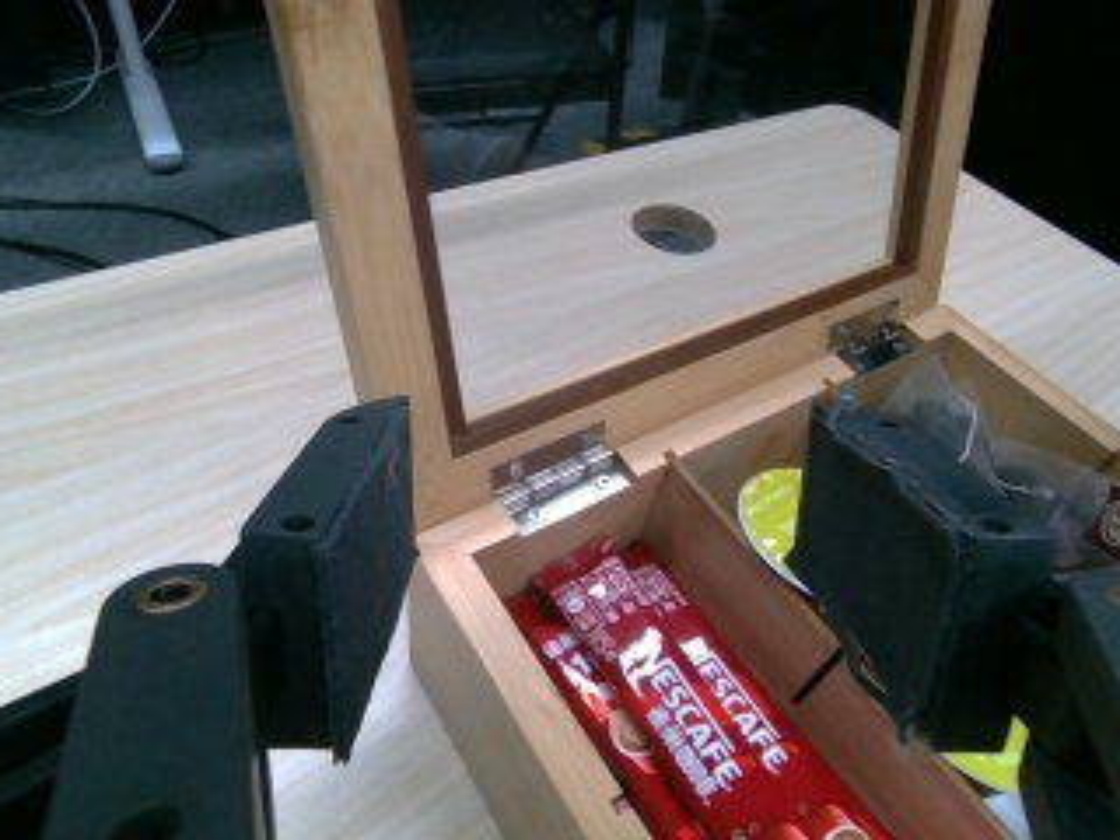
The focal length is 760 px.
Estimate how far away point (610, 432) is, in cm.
22.2
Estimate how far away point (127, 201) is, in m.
1.411
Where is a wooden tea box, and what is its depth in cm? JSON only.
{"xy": [799, 197], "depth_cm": 25.4}
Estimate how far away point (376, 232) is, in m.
0.162
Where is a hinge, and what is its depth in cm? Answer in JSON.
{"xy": [565, 477], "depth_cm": 21.4}
